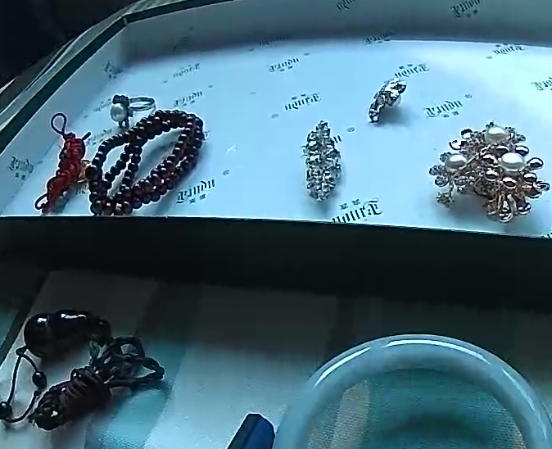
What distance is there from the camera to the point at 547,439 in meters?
0.095

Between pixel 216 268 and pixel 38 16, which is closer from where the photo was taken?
pixel 216 268

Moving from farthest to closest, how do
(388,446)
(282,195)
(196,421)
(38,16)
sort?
(38,16) > (282,195) > (196,421) > (388,446)

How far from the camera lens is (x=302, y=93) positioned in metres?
0.260

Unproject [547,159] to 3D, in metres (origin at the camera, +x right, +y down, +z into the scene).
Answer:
(0.108, -0.029, 0.182)

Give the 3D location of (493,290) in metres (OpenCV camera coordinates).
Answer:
(0.063, 0.019, 0.136)

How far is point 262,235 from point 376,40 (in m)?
0.189

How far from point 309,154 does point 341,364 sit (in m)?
0.110

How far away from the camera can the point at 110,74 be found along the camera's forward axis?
0.355 m

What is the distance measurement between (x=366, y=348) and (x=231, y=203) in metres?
0.106

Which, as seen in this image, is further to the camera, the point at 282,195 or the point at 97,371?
the point at 282,195

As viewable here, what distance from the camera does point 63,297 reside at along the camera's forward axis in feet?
0.676

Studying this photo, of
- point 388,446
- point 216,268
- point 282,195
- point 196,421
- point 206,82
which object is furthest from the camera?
point 206,82

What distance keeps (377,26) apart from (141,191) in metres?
0.179

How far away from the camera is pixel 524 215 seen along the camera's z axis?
0.164 m

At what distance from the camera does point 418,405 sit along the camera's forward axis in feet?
0.425

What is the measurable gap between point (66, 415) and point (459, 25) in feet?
0.931

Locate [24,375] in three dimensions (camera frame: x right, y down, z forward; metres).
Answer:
(-0.107, 0.055, 0.181)

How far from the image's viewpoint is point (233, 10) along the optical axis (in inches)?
12.78

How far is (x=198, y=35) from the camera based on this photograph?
0.345 metres

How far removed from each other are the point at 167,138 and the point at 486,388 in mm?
210

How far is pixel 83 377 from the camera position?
0.156m

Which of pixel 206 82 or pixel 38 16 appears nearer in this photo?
pixel 206 82
